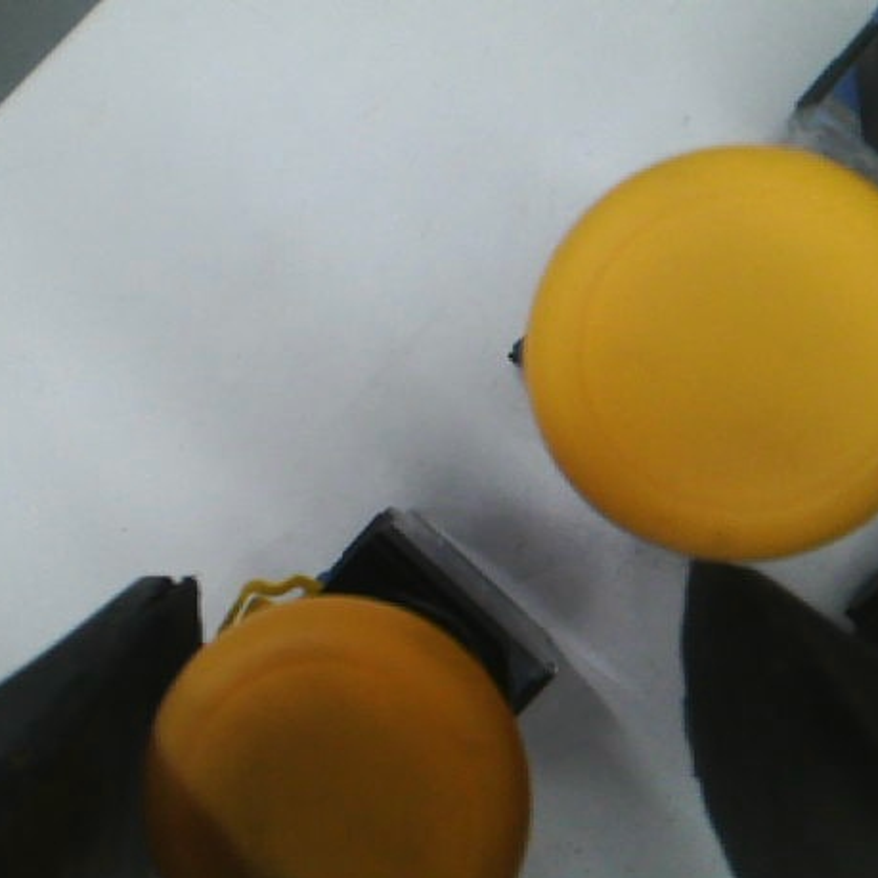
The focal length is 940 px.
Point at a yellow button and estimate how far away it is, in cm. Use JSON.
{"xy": [739, 339], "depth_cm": 8.5}
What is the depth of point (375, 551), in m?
0.14
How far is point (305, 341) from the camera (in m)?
0.17
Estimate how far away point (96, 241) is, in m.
0.17
